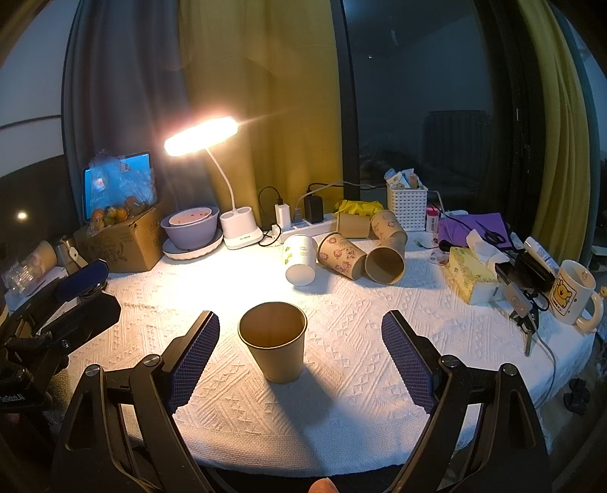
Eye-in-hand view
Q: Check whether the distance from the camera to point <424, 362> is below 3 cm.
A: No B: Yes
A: A
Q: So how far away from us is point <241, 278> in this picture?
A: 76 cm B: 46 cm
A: B
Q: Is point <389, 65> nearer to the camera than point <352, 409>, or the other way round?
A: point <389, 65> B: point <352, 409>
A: B
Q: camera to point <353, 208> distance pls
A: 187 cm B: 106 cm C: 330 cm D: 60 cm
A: D
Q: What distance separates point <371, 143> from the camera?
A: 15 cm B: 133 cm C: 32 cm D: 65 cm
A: D
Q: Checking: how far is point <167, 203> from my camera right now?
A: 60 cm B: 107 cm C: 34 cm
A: A
